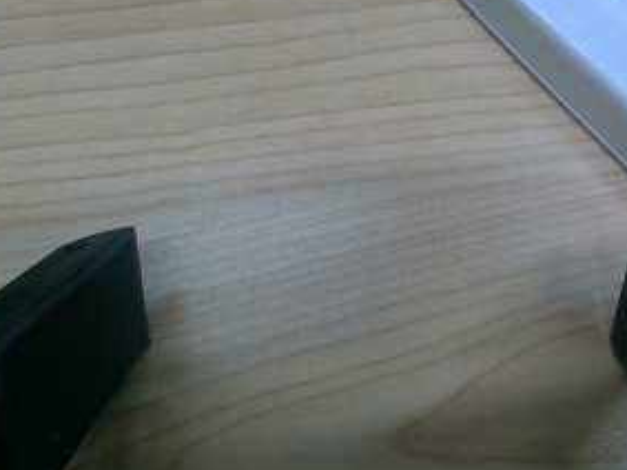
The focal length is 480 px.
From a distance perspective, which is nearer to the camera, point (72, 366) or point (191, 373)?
point (72, 366)

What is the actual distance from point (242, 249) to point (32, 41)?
0.089 meters

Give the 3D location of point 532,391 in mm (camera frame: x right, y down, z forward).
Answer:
(43, 31, 93)

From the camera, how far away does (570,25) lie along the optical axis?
5.12 inches

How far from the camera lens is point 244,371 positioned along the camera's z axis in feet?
0.318

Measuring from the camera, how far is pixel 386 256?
10.6cm

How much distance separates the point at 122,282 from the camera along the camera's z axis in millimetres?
79

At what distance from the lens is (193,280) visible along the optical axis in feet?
0.345

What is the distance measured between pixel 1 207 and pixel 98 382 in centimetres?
6.4

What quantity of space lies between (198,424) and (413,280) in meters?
0.052

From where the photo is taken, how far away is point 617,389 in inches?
3.63

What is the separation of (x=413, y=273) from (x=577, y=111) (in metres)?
0.064

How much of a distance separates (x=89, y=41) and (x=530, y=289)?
131 millimetres

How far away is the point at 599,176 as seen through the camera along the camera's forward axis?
11.2 centimetres

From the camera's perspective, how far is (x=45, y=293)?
0.065 metres

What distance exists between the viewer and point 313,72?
0.128m

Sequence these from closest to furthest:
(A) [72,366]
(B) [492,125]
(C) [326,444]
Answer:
(A) [72,366]
(C) [326,444]
(B) [492,125]

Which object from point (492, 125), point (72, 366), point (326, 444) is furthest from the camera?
point (492, 125)

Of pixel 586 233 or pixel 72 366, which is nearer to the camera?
pixel 72 366

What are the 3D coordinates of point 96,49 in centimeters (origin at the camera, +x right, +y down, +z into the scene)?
(-5.9, -5.1, 13.4)

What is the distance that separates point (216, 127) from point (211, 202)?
21 mm

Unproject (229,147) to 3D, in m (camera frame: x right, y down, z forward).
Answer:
(-0.020, -0.021, 0.119)

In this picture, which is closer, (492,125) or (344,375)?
(344,375)
